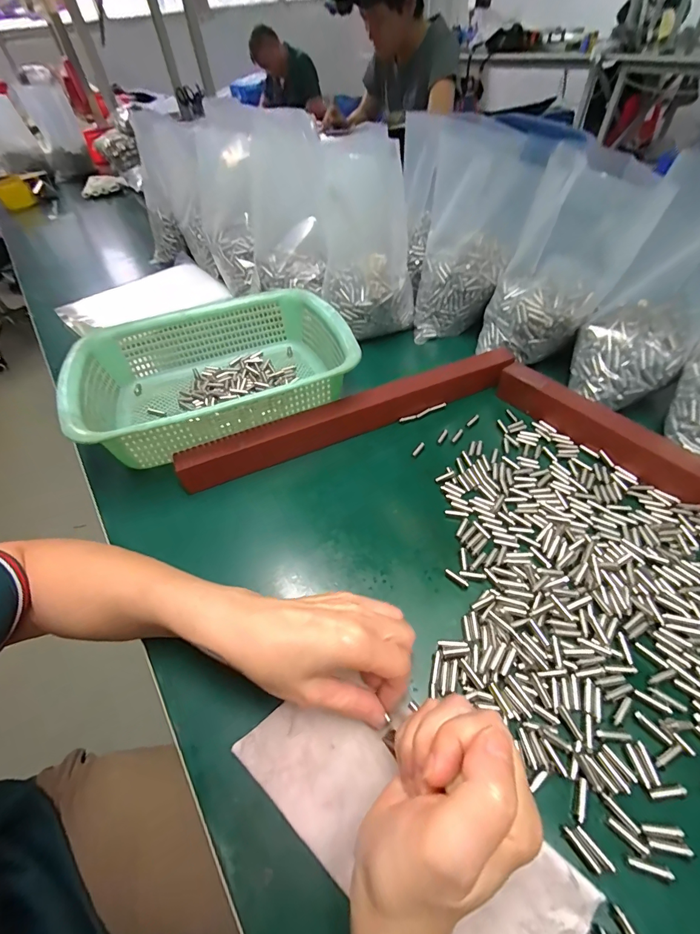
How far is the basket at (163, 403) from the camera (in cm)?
45.2
